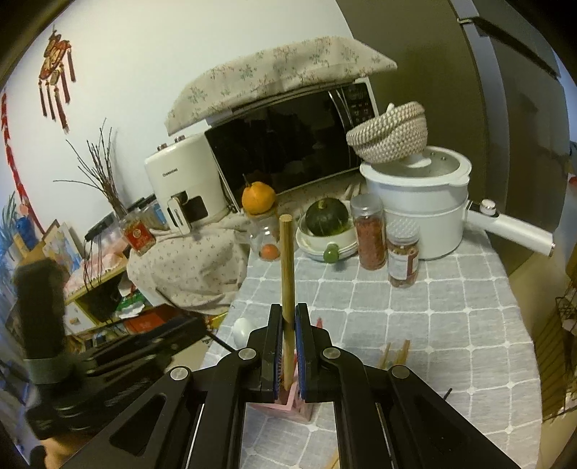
The camera sees pixel (x=360, y=139) at a depth of 35.5cm.
From the viewpoint of this photo, pixel (x=320, y=125) is 49.3cm away.
Comparing how far pixel (x=284, y=428) and pixel (x=264, y=132) are from the camera, the nearer is pixel (x=284, y=428).
